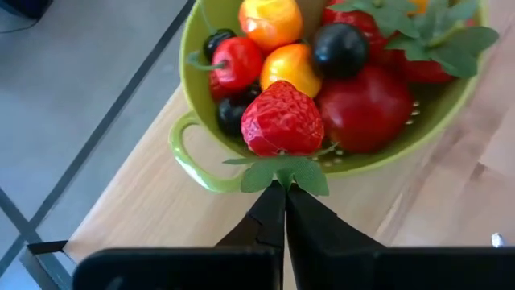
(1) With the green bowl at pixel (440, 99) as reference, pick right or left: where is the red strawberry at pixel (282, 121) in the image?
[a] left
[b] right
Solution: [a] left
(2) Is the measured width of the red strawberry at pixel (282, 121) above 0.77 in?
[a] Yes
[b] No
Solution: [a] Yes
